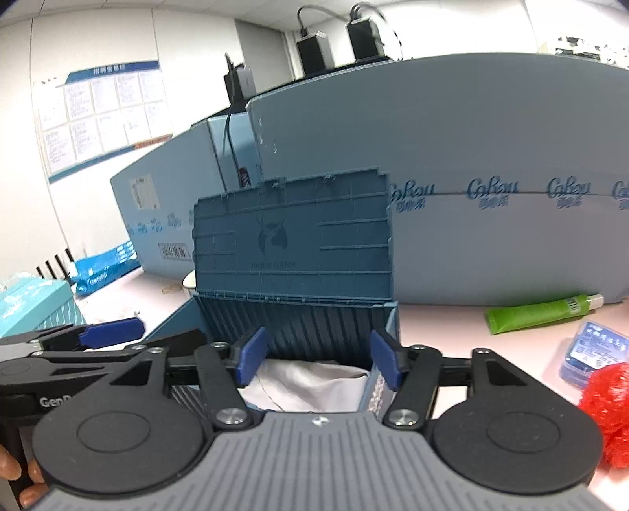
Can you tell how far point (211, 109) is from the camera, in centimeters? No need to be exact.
248 centimeters.
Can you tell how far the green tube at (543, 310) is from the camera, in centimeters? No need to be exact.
25 centimeters.
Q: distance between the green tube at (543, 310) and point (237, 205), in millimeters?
348 millimeters.
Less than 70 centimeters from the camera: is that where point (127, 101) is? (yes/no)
No.
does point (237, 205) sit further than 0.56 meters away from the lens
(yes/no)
No.
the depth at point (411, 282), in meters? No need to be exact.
0.33 meters.
